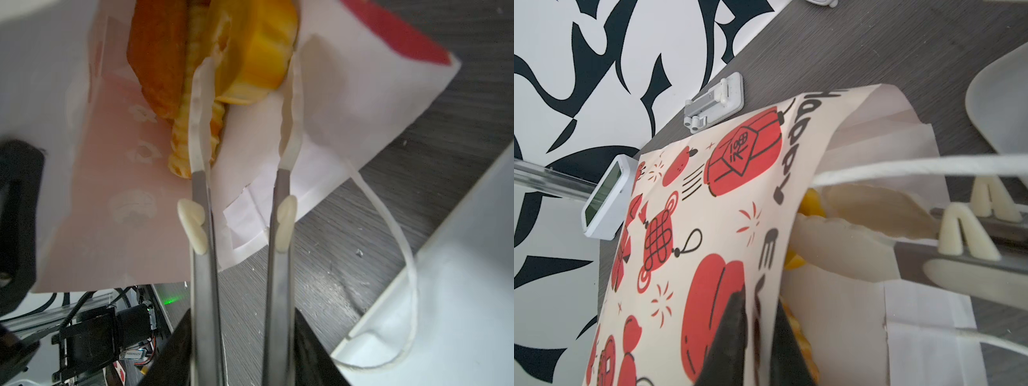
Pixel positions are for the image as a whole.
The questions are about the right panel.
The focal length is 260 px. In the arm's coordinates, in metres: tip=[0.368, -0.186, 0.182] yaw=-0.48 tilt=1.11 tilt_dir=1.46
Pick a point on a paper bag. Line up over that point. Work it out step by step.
Paper bag: at (691, 238)
Going straight down, the gripper lands at: (870, 313)
Gap right in the image ~ -0.056 m
Gap up in the image ~ 0.036 m
Image right, in the arm's axes = (cos(yaw), sin(yaw)) = (cos(-0.48), sin(-0.48)) = (0.887, -0.462)
Image up, in the arm's axes = (-sin(yaw), cos(yaw)) = (0.462, 0.887)
Move = gap right * image right + gap up * image up = -0.056 * (0.887, -0.462) + 0.036 * (0.462, 0.887) = (-0.033, 0.058) m
Goal = tip + move = (0.368, -0.186) + (-0.033, 0.058) = (0.335, -0.128) m
Length of the move = sqrt((-0.033)**2 + 0.058**2) = 0.067 m
Lined up before the move (within 0.02 m)? 0.067 >= 0.02, so no
